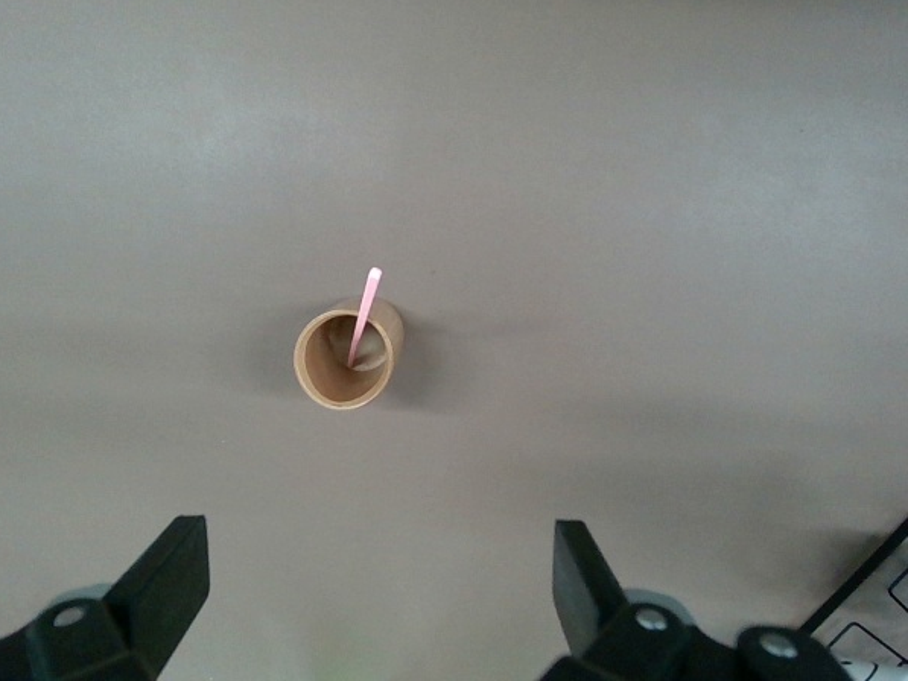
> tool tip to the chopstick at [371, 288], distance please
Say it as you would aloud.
Twenty-five centimetres.
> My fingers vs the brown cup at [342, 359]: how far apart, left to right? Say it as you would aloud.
Seven centimetres to the left.
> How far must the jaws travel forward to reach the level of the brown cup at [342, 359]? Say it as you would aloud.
Forty-one centimetres.
